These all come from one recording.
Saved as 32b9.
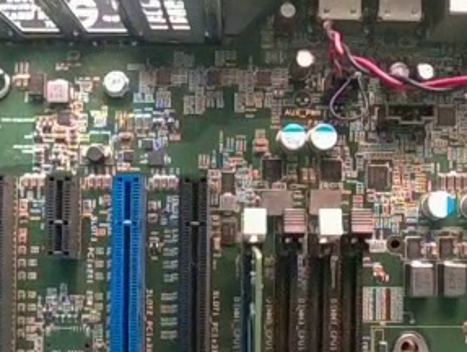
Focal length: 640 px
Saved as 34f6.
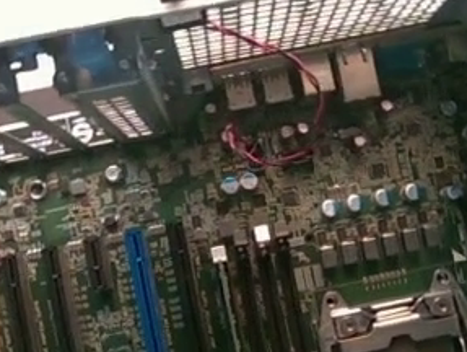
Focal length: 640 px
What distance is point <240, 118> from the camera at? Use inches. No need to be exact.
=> 13 inches.
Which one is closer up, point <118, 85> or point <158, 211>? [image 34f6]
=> Point <118, 85>.
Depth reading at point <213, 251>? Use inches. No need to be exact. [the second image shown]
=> 12 inches.
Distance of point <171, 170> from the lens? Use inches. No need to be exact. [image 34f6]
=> 13 inches.
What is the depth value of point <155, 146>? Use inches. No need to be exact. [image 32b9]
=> 8 inches.
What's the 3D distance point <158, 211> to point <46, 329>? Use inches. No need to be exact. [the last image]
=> 3 inches.
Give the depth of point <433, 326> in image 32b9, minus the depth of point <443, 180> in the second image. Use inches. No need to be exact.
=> -5 inches.
